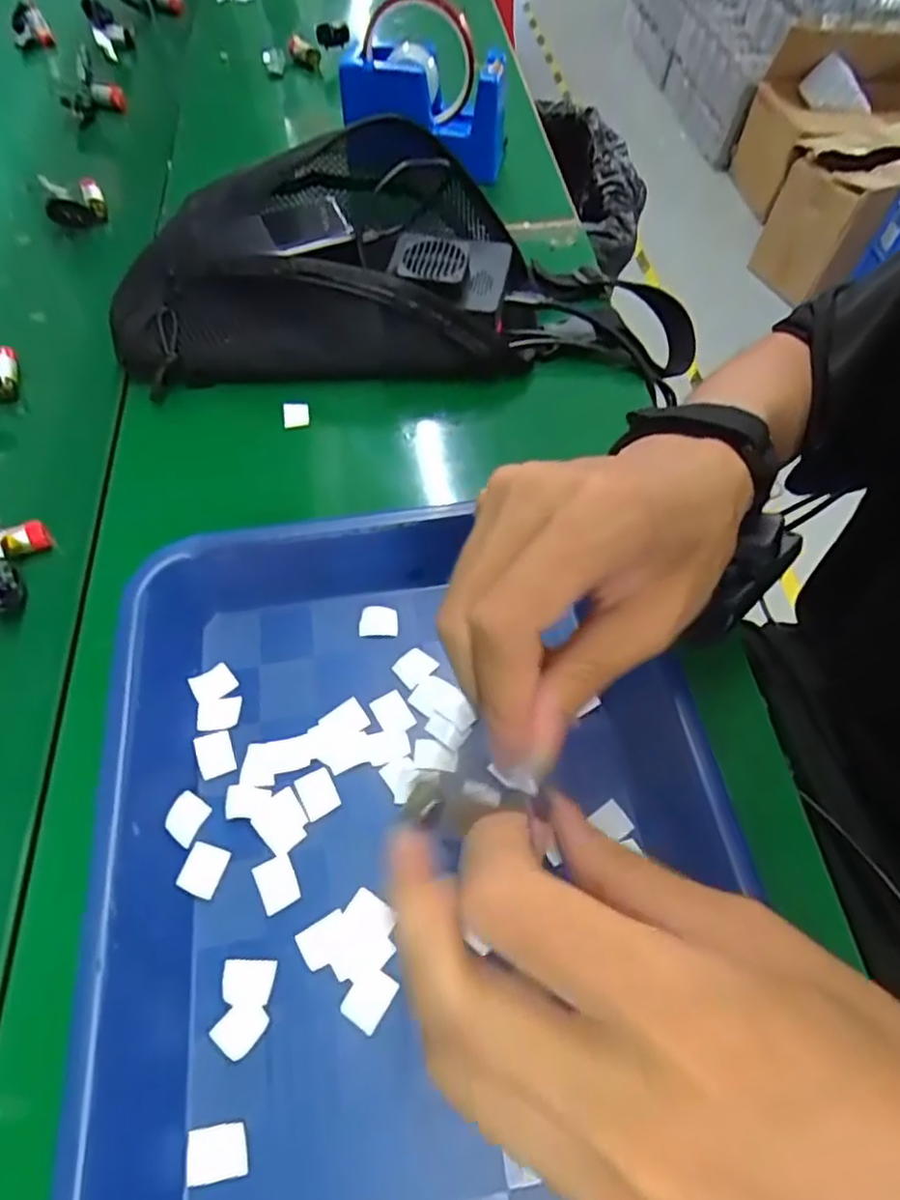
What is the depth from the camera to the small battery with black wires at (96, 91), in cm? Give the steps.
Edges: (77, 54), (126, 111)
Real span across the line of sight ≈ 7.0 cm
Span in pixels = √((126 - 77)² + (111 - 54)²) = 75 px
Focal length ≈ 640 px
Depth = focal length · real span / span in pixels = 640 · 7.0 / 75 = 59.7 cm
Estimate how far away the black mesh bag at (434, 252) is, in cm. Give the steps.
Edges: (110, 303), (688, 314)
Real span across the line of sight ≈ 40.2 cm
Span in pixels = √((688 - 110)² + (314 - 303)²) = 578 px
Depth = focal length · real span / span in pixels = 640 · 40.2 / 578 = 44.5 cm
